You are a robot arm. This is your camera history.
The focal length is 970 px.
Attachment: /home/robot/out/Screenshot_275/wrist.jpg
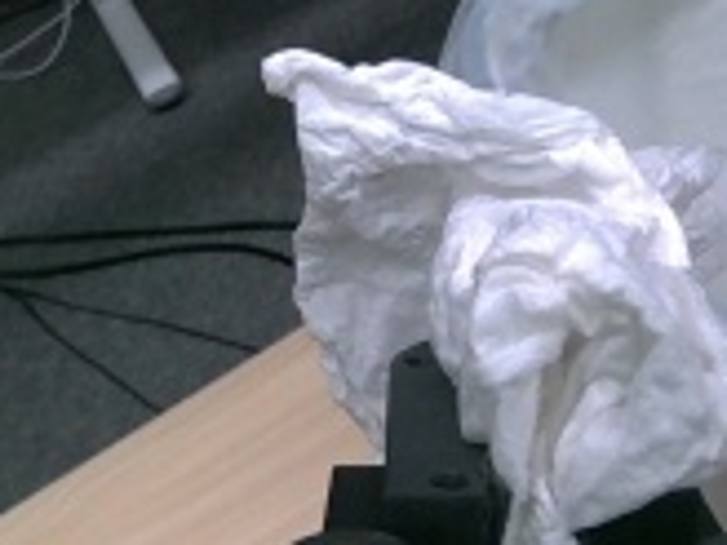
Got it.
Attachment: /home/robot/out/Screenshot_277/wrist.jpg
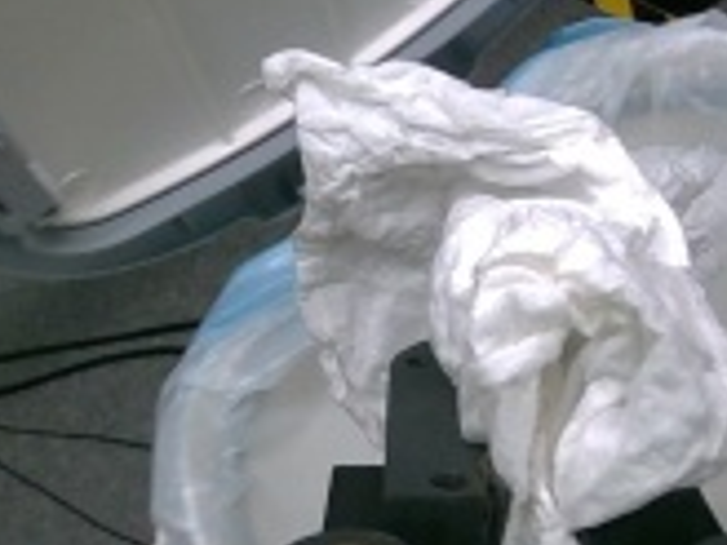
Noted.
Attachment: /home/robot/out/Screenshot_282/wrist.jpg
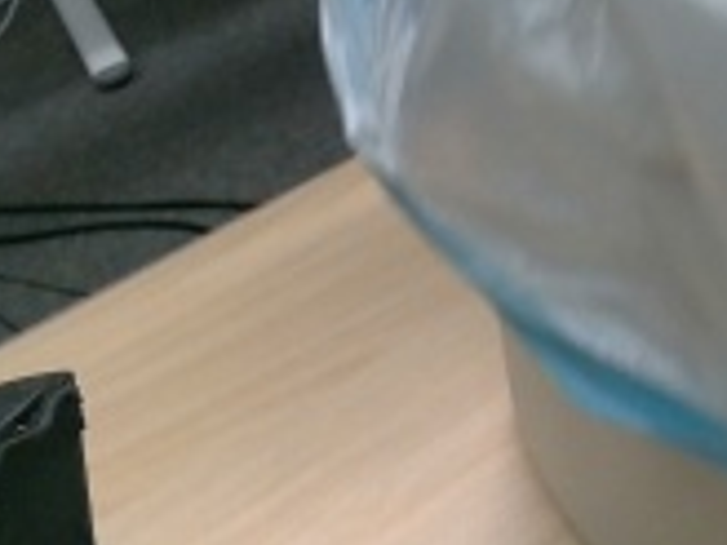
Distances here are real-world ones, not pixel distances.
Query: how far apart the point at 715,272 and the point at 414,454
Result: Roughly 23.5 cm.
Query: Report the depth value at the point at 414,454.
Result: Roughly 37.9 cm.
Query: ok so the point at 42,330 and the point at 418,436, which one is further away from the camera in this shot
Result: The point at 42,330.
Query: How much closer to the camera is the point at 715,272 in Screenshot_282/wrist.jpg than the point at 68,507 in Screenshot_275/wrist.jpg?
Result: 30.5 cm.
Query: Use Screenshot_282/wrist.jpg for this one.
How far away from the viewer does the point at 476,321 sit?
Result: Roughly 42.0 cm.
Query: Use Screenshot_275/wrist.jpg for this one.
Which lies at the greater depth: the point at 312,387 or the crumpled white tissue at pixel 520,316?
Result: The point at 312,387.
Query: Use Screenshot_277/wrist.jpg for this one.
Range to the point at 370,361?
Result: Roughly 11.8 cm.
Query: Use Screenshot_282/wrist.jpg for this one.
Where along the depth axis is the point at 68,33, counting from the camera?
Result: Roughly 172.7 cm.
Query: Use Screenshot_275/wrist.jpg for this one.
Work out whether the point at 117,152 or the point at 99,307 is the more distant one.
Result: The point at 117,152.
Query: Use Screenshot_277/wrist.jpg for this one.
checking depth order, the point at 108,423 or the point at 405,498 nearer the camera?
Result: The point at 405,498.
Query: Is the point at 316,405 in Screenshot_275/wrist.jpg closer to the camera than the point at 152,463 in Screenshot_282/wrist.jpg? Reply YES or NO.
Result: NO.
